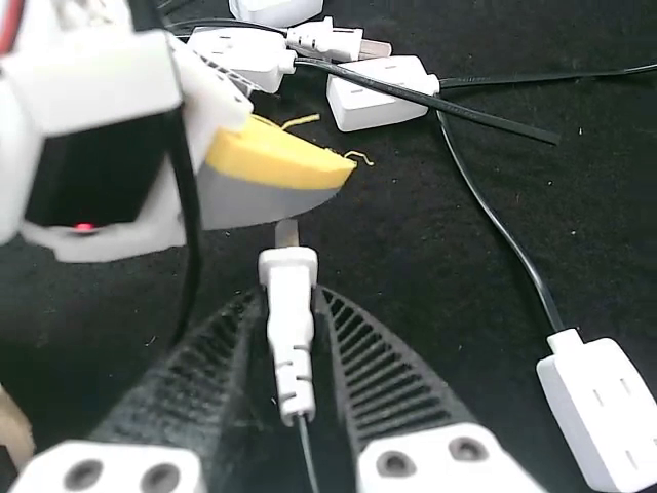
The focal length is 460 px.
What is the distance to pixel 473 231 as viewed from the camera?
0.721 ft

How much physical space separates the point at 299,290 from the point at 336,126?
14.2 centimetres

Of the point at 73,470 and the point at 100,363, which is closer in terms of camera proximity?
the point at 73,470

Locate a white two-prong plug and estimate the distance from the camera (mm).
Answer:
(290, 350), 114 mm

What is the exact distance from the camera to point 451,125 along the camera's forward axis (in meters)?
0.248

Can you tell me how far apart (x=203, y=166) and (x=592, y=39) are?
283 mm

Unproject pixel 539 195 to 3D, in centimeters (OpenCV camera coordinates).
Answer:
(10.6, -2.1, 23.0)

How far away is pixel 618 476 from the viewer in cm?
15.4

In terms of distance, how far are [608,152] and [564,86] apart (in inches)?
1.85

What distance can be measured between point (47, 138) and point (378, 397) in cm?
7.5

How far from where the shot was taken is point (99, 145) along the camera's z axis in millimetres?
83

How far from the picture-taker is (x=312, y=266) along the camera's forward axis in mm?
126

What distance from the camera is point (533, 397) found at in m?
0.187

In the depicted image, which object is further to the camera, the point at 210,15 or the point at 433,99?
the point at 210,15

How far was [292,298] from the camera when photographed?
12.0cm

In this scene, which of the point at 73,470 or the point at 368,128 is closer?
the point at 73,470

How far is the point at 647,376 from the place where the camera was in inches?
7.58

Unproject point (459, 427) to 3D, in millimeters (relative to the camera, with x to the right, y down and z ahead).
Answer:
(24, 33, 81)
